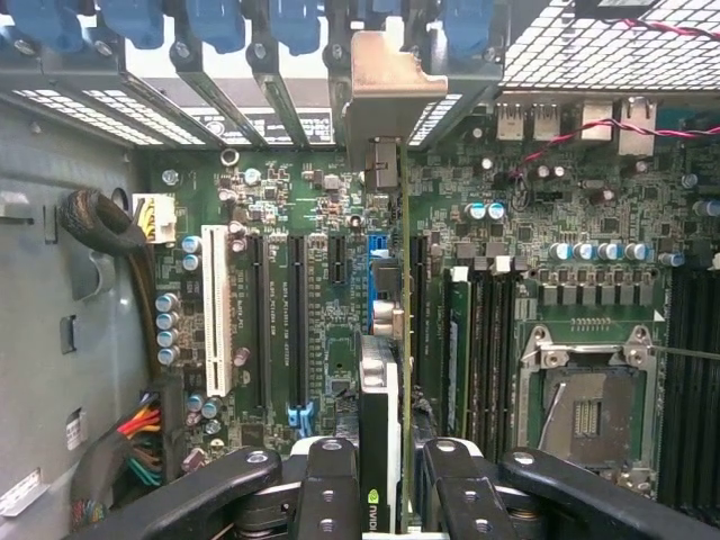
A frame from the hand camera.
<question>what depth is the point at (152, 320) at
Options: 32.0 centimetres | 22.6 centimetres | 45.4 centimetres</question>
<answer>22.6 centimetres</answer>
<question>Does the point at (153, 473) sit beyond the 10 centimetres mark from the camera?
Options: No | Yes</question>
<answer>Yes</answer>
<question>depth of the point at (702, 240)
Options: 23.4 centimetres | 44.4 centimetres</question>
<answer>23.4 centimetres</answer>
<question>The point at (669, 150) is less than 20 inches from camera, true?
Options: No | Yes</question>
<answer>Yes</answer>
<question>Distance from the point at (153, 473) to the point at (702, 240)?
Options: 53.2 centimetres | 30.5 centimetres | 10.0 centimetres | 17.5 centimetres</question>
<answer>30.5 centimetres</answer>
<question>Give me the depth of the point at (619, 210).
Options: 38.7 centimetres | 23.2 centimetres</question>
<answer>23.2 centimetres</answer>
